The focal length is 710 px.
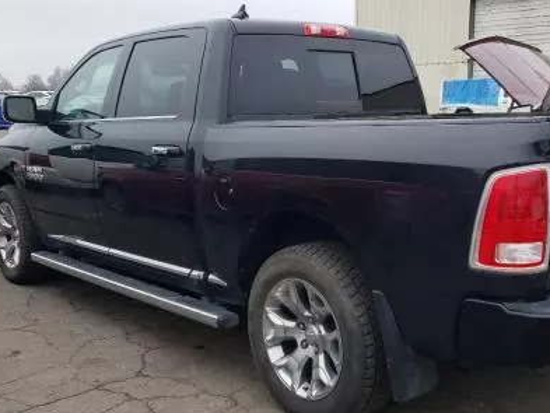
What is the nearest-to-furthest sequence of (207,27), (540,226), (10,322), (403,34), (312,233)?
(540,226) < (312,233) < (207,27) < (10,322) < (403,34)

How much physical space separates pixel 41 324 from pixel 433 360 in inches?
118

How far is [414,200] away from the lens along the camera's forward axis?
2598 mm

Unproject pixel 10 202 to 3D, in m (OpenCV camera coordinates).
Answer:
(-2.05, -0.03, 5.78)

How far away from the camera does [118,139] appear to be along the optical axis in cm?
431

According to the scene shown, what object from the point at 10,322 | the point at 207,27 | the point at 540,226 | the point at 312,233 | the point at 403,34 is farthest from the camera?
the point at 403,34

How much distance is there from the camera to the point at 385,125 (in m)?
2.79

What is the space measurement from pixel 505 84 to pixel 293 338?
95.6 inches

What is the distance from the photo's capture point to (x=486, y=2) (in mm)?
17486

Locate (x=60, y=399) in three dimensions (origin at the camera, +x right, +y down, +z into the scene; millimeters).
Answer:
(-1070, 971, 3677)

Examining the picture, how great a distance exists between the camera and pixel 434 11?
18.6 metres

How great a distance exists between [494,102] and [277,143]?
13.3 metres

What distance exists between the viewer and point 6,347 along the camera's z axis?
446 cm

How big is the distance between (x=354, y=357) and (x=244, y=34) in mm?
1892

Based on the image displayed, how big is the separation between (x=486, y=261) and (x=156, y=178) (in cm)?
209

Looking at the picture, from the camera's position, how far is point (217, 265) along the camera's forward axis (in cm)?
369

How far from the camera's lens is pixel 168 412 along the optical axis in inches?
138

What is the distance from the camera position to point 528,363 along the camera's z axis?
2440 mm

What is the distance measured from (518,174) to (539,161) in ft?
0.30

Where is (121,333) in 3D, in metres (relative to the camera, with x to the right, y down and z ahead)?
(-0.98, 0.82, 4.68)

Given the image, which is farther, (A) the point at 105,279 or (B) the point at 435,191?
(A) the point at 105,279

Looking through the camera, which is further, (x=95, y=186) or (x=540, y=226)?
(x=95, y=186)
